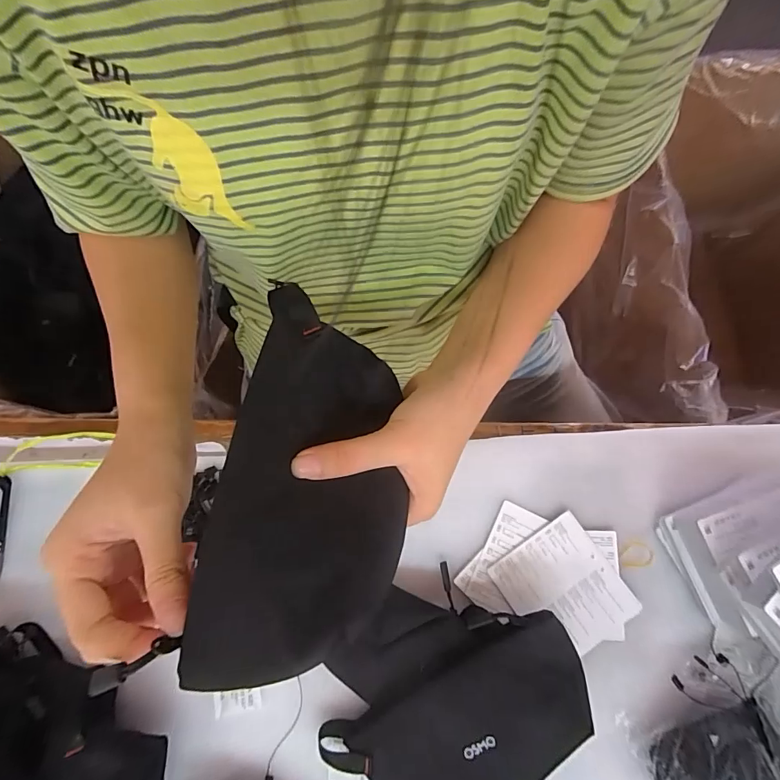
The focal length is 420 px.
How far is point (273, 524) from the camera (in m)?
0.217
